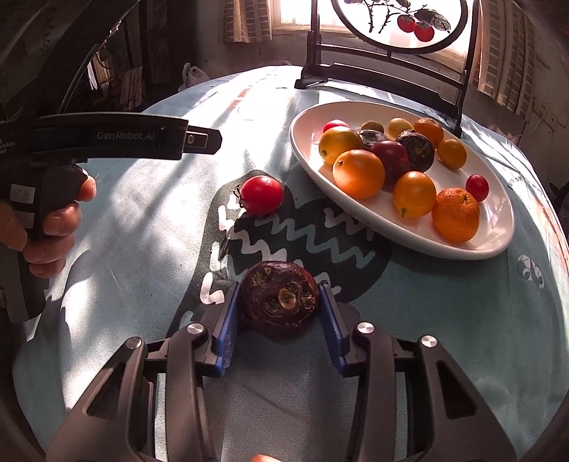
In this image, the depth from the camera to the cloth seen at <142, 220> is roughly 0.169m.
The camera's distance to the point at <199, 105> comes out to 0.333m.
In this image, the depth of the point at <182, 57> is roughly 1.065m.
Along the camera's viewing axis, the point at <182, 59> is 1.080m out.
